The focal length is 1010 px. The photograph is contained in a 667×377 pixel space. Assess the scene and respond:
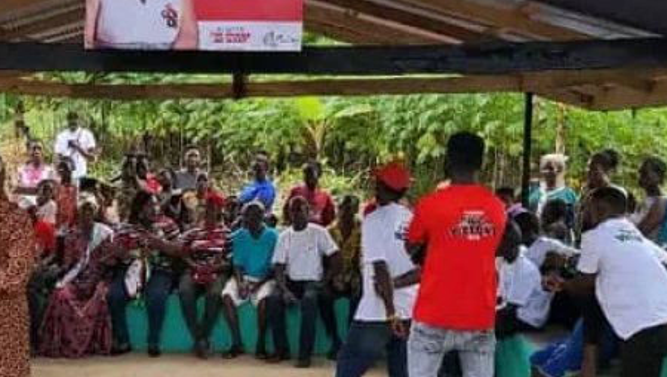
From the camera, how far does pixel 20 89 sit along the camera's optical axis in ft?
30.2

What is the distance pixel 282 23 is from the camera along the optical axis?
5.03 m

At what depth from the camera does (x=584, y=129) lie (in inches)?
589

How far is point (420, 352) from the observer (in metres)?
4.90

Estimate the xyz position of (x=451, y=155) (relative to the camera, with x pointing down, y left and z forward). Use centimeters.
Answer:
(-16, -56, 493)

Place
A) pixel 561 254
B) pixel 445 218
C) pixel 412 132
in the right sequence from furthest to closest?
1. pixel 412 132
2. pixel 561 254
3. pixel 445 218

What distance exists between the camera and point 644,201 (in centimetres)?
770

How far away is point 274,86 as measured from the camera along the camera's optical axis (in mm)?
8951

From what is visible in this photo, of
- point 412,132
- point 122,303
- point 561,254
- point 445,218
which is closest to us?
point 445,218

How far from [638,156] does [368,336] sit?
1043 centimetres

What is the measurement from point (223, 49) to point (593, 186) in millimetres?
3790

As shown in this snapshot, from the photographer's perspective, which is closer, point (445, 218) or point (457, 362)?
point (445, 218)

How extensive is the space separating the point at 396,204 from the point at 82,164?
8.19m

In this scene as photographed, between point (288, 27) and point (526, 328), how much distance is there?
2.78m

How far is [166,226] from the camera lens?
854 centimetres

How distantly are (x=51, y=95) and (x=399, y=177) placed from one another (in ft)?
16.3

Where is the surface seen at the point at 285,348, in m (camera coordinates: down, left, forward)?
(1.27, 0.38, 8.05)

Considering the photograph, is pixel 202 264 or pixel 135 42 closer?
pixel 135 42

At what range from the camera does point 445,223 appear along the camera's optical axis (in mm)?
4808

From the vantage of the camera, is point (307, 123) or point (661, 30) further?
point (307, 123)

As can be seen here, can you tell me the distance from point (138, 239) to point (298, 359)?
5.46 ft

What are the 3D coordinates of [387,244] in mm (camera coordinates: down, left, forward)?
(303, -290, 5563)

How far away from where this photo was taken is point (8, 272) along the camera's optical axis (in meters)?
4.95
